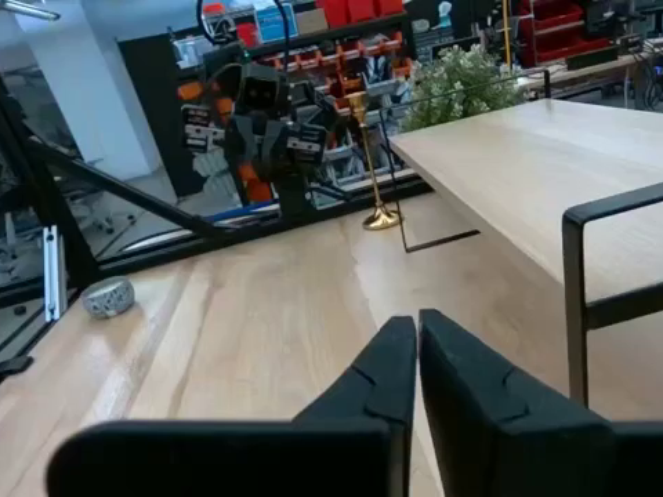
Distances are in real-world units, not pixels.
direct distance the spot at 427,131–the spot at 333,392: 46.8cm
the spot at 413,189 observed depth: 77.8cm
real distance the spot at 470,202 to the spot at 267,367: 25.6cm
